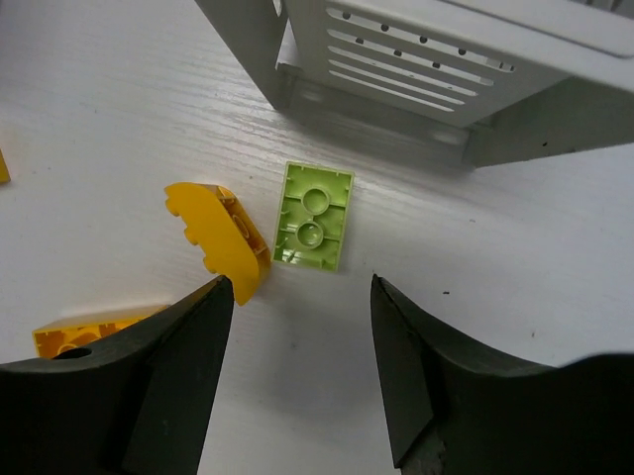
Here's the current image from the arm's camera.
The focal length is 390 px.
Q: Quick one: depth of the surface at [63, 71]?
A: Maybe 19.9 cm.
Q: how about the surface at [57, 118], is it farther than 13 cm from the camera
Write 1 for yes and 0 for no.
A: 1
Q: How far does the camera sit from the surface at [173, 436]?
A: Maybe 9.2 cm.
